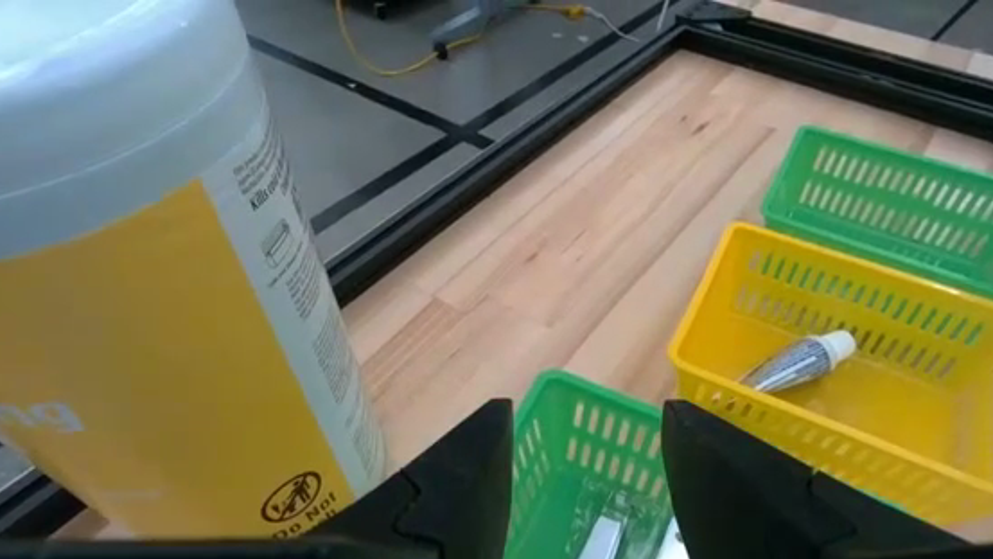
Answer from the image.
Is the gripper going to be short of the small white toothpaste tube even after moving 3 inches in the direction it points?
Yes

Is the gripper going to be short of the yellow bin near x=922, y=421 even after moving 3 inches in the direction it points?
Yes

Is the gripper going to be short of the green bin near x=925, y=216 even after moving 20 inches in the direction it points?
No

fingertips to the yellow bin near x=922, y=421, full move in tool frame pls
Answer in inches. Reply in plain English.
Using the gripper's own axes, the move from the fingertips to the yellow bin near x=922, y=421 is 7.5 inches right, 3.7 inches down and 6.7 inches forward.

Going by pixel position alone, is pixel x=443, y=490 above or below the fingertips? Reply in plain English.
In the frame, pixel x=443, y=490 is below the fingertips.

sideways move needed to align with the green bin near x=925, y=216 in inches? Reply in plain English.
The lateral move that lines the hand up with the green bin near x=925, y=216 is 9.6 inches right.

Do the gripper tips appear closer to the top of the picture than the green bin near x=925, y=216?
No.

